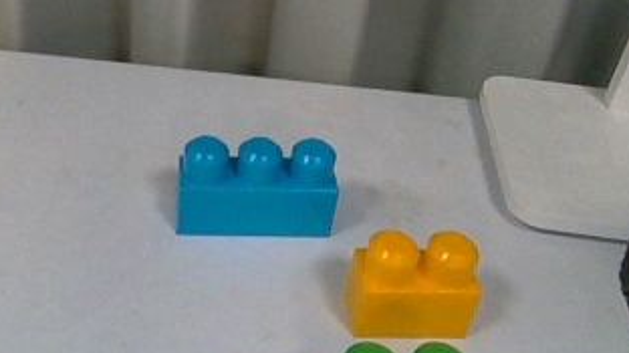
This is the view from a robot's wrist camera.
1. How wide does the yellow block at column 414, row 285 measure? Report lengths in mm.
70
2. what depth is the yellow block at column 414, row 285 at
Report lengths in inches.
17
